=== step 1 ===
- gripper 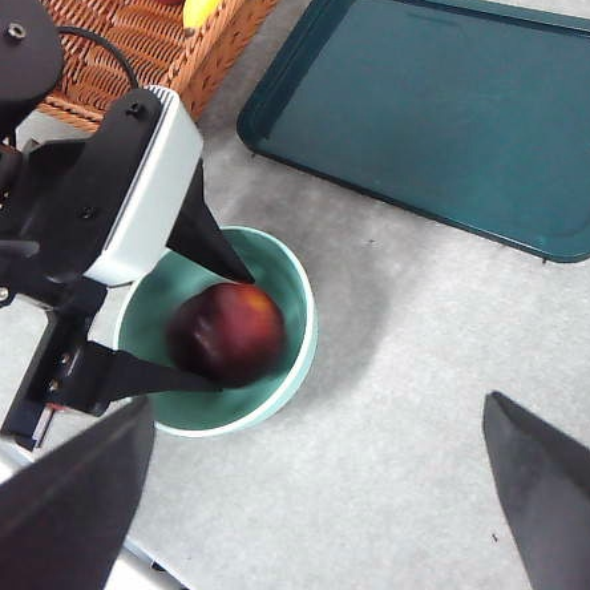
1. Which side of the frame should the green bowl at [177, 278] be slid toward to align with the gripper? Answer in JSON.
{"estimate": "right"}
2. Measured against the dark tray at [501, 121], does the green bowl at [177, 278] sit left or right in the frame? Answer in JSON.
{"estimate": "left"}
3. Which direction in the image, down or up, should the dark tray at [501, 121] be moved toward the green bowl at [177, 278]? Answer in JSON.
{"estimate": "down"}
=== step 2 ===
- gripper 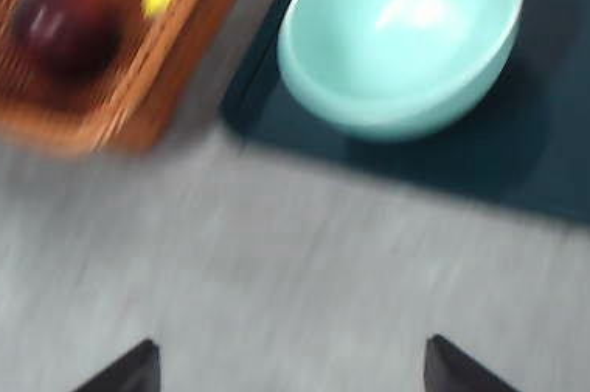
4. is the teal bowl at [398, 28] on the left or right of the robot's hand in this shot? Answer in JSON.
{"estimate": "right"}
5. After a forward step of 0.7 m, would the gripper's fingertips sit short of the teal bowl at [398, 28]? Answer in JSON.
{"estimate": false}
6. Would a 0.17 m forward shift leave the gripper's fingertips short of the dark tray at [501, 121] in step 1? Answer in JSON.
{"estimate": true}
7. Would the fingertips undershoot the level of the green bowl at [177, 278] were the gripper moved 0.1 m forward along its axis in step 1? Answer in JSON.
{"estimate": true}
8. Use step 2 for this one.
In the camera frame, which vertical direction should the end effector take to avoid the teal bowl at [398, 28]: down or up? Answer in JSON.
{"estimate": "down"}
